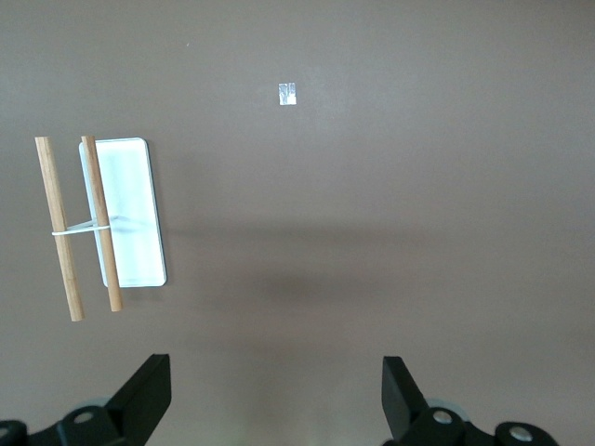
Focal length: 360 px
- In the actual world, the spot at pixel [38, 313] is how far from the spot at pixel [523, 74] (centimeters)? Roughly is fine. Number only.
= 86
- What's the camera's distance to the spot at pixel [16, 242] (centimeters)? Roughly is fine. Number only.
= 60
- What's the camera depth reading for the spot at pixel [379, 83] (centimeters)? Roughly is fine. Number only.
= 52
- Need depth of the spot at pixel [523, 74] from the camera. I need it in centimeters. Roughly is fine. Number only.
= 50
